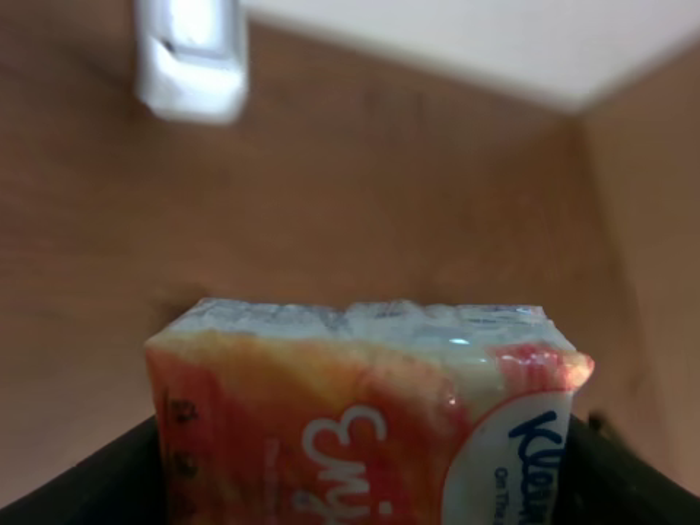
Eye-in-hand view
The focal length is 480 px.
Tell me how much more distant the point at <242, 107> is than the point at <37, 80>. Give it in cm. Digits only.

10.7

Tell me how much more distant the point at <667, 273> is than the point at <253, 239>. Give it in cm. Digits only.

34.3

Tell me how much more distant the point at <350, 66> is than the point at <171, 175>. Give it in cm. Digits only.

16.8

